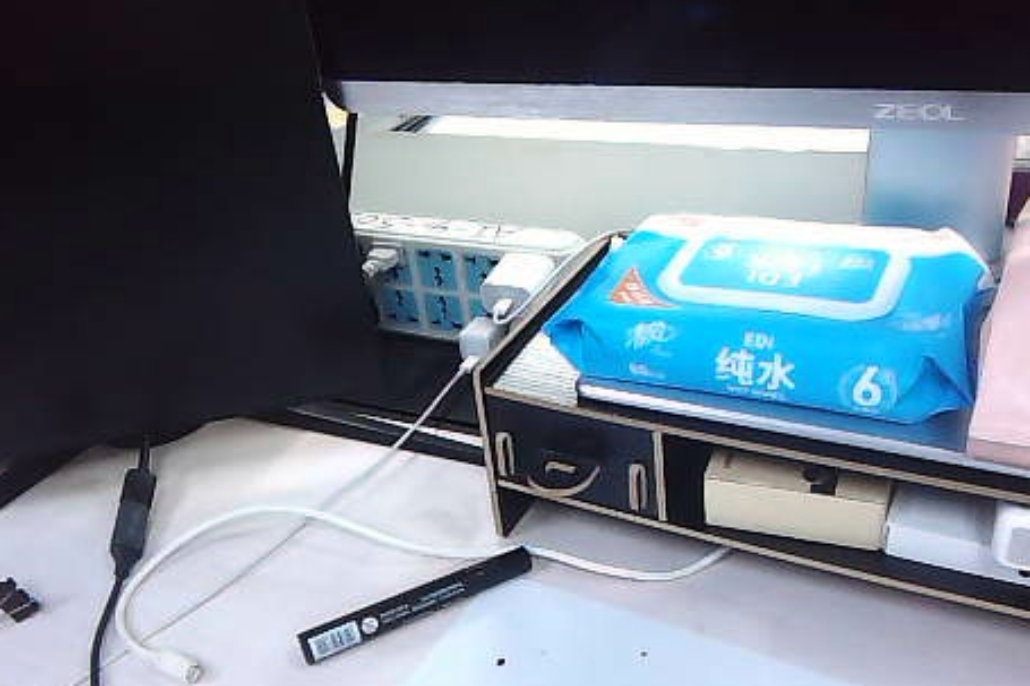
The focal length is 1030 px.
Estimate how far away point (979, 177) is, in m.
0.543
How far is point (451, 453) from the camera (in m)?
0.712
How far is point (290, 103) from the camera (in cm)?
58.3
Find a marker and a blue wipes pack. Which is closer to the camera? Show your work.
Marker: at (363, 626), depth ≈ 56.3 cm
Blue wipes pack: at (820, 315), depth ≈ 48.7 cm
Depths: 48.7 < 56.3
Closer: blue wipes pack
